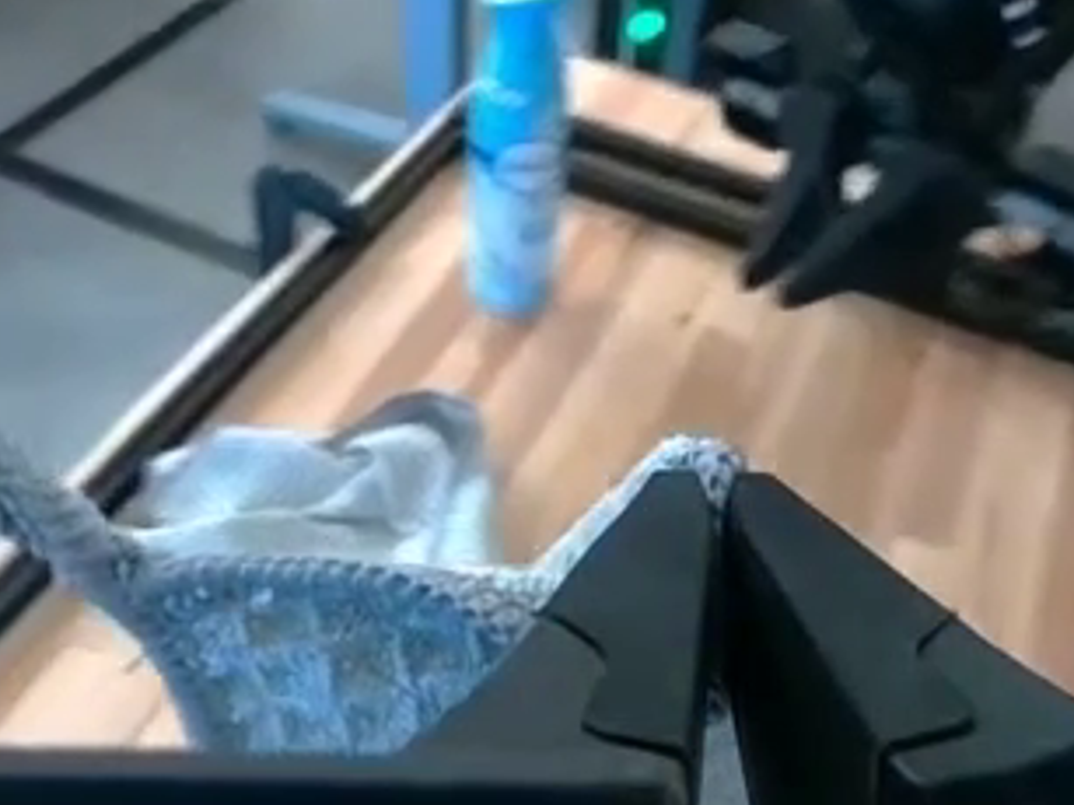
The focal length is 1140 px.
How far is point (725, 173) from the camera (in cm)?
90.9
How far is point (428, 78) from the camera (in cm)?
206.1
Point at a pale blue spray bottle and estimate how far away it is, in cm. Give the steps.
Pixel: (519, 99)
Edge pixels: (468, 138), (566, 145)
Size in pixels = √((566 - 468)² + (145 - 138)²) = 98 px
Real size ≈ 6.0 cm
Distance = focal length · real size / size in pixels = 1140 · 6.0 / 98 = 69.8 cm
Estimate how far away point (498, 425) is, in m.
0.720
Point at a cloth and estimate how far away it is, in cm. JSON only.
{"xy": [309, 530], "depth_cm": 61.8}
